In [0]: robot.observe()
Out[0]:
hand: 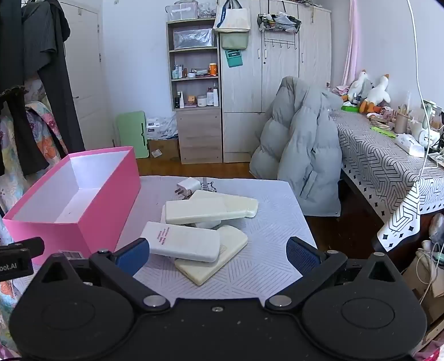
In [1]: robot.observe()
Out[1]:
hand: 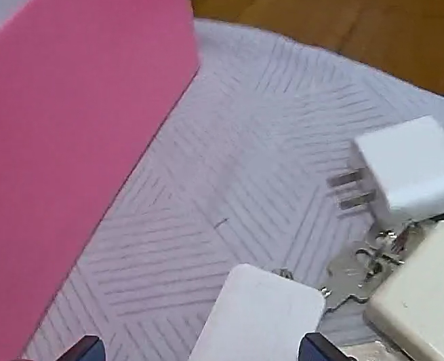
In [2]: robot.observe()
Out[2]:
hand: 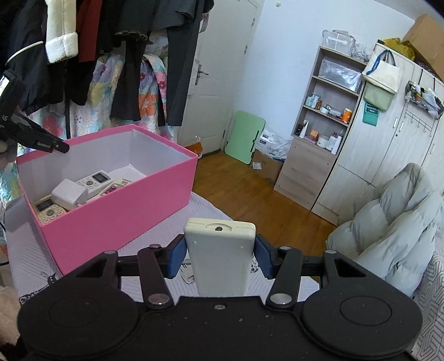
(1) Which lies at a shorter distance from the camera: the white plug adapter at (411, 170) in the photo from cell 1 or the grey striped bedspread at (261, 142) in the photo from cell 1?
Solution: the white plug adapter
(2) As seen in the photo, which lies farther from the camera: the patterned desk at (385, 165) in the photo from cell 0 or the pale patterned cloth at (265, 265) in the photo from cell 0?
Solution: the patterned desk
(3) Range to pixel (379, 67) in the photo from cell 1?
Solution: 130.6 centimeters
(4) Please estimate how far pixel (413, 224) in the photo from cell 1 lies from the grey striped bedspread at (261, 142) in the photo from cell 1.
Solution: 8.2 centimeters
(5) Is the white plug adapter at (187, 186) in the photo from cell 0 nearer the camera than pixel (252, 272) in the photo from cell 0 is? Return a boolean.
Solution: false
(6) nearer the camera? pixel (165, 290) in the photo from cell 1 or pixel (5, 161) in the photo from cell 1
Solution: pixel (5, 161) in the photo from cell 1
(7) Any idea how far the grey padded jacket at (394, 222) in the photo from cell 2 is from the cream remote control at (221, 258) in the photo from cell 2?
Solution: 74.2 centimeters
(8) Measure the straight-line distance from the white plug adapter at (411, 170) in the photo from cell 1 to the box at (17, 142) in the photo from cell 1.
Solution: 14.8 centimeters
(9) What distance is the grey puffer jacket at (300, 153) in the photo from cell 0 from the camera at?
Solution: 83.6 centimeters
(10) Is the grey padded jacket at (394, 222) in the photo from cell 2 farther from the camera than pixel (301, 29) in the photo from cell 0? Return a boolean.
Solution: false
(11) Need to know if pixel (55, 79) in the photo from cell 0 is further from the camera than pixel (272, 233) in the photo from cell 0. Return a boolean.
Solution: true
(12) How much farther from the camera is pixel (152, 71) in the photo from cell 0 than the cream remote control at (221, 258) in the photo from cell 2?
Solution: 192.8 centimeters
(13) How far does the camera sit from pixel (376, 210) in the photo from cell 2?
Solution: 69.1 centimeters
